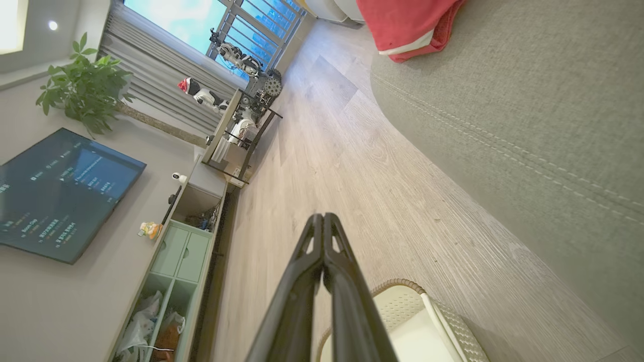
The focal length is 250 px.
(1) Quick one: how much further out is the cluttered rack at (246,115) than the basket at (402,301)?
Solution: By about 2983 millimetres.
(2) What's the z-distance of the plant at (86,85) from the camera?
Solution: The camera is 2613 millimetres from the plant at (86,85).
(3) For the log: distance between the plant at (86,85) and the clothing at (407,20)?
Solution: 3619 millimetres or so.
